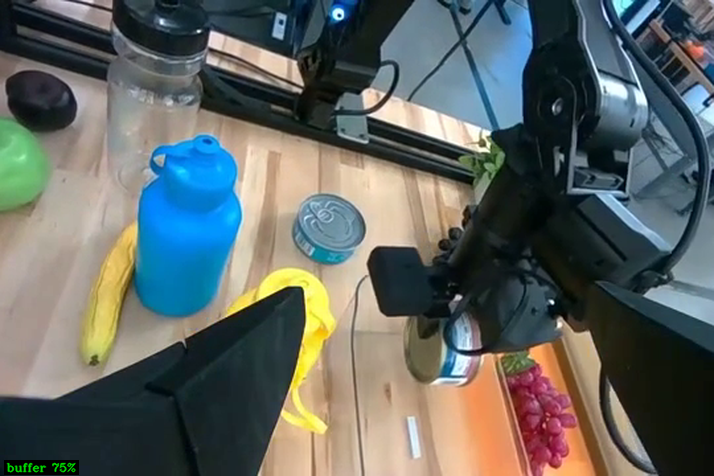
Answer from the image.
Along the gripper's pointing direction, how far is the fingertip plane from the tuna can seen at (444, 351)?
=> 235mm
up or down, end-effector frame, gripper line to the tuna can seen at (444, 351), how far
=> 182mm down
